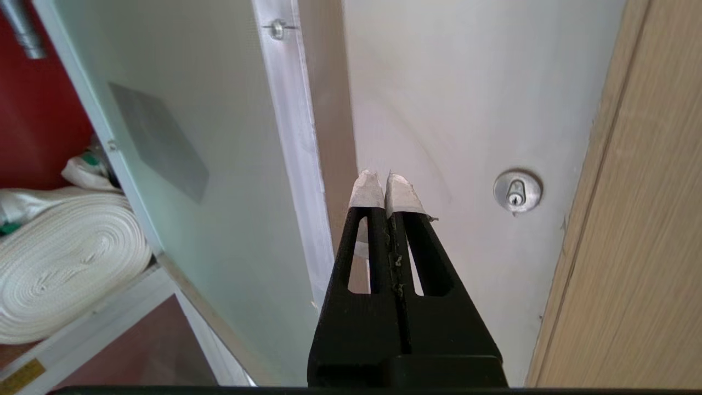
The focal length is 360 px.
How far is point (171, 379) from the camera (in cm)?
81.5
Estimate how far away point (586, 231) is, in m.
0.173
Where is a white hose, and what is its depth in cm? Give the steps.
Pixel: (74, 255)
Edges: (30, 221), (87, 308)
Size in the image = √((87 − 30)² + (308 − 221)²) = 104 px
Real size ≈ 18.7 cm
Depth = focal length × real size / size in the image = 360 × 18.7 / 104 = 64.7 cm
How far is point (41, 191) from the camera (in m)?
0.615
